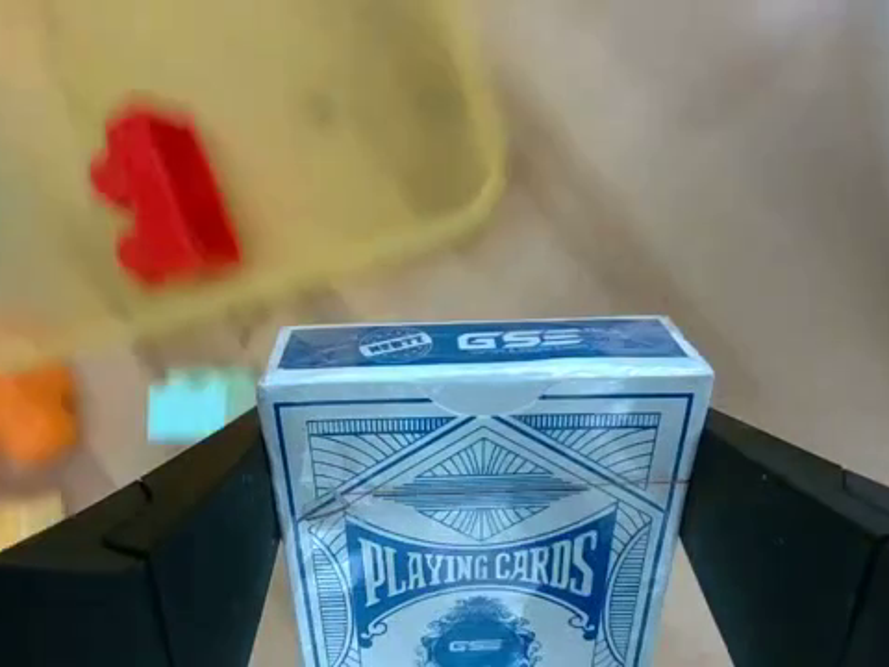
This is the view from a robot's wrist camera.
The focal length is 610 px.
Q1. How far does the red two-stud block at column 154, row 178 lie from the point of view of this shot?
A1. The camera is 9.1 in from the red two-stud block at column 154, row 178.

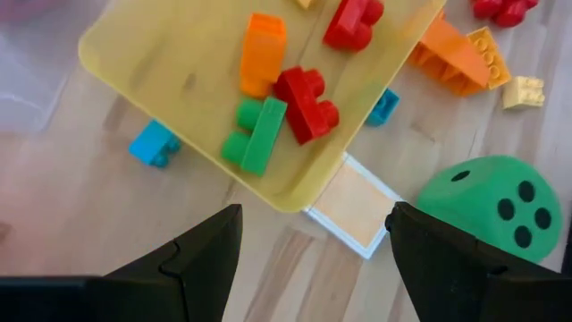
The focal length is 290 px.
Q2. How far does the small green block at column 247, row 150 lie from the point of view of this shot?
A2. The camera is 9.2 in from the small green block at column 247, row 150.

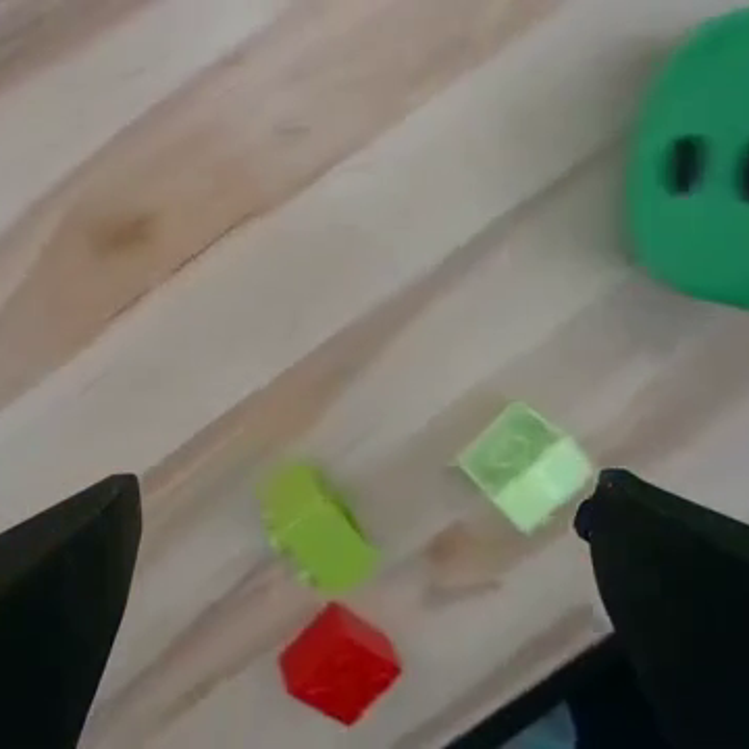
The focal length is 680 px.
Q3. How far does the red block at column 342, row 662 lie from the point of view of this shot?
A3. The camera is 9.4 in from the red block at column 342, row 662.

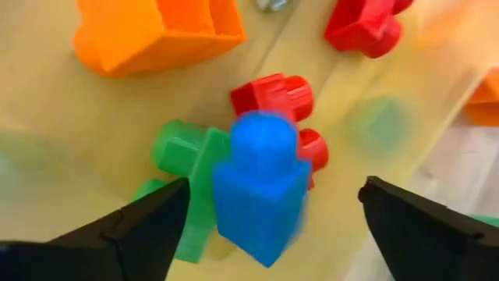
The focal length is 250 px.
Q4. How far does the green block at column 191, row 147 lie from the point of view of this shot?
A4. The camera is 4.5 in from the green block at column 191, row 147.

